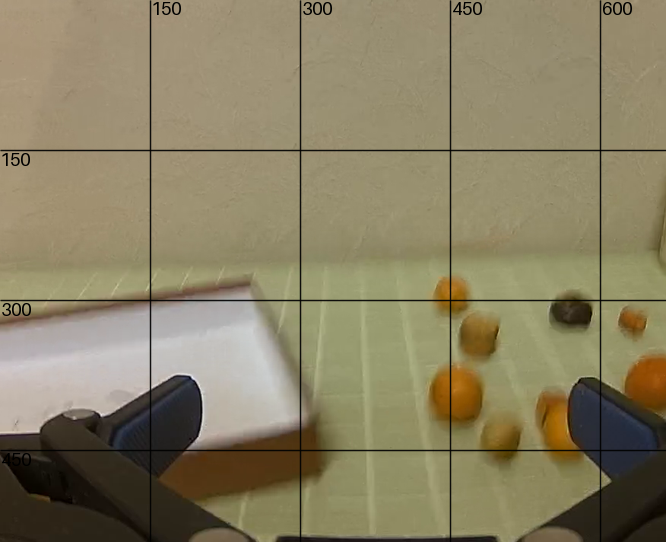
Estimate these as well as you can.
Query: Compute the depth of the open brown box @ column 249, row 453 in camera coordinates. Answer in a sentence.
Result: It's about 12.2 inches away.
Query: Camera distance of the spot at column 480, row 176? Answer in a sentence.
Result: I'd estimate 24.1 inches.
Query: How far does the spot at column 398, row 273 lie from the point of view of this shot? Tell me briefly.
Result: Roughly 23.7 inches.
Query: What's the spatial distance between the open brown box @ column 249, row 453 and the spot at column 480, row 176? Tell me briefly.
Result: ~16.7 inches
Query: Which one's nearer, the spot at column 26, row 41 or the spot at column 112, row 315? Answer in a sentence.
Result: The spot at column 112, row 315 is the nearer one.
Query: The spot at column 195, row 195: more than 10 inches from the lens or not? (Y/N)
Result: Y
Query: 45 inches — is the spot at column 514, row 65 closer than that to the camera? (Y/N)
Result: Y
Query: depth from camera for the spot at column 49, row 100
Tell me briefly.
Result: Roughly 23.0 inches from the viewpoint.
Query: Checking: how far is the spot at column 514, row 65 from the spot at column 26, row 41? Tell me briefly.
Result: 22.0 inches or so.
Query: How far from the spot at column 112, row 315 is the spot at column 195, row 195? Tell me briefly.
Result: Best guess: 8.0 inches.
